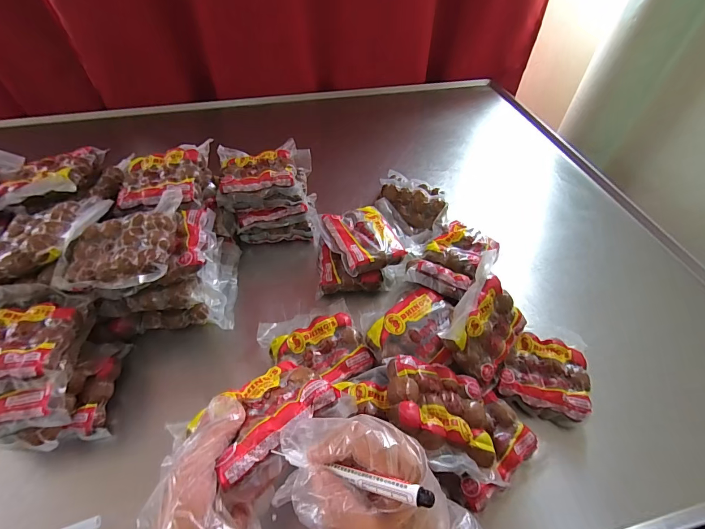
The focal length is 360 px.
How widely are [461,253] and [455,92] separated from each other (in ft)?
2.451

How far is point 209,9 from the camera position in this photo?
0.877 m

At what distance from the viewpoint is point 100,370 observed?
1.507 ft

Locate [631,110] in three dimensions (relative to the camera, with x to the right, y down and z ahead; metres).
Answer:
(0.759, -0.419, 0.983)

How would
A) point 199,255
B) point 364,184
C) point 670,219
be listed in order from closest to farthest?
point 199,255, point 364,184, point 670,219

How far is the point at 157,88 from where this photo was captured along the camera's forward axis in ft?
3.166

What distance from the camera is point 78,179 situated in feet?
1.753

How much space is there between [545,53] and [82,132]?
1532 millimetres

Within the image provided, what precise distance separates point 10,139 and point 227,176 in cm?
82.7

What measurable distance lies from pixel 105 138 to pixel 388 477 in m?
1.192

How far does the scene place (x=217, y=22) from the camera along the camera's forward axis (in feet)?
2.950

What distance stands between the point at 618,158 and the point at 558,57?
414 millimetres

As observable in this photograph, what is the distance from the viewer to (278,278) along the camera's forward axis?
0.610 metres

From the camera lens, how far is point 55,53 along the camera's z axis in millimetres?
949

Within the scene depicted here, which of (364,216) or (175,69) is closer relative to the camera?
(364,216)

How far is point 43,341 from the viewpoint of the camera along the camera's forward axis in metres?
0.388

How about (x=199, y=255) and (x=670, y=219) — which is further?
(x=670, y=219)

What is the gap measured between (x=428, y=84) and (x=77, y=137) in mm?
1026

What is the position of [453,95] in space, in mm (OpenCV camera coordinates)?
(308, -517, 1102)

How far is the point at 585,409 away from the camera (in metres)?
0.447

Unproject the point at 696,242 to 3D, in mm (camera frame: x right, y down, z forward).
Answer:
(988, -62, 1041)

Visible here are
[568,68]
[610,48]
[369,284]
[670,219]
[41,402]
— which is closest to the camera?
[41,402]
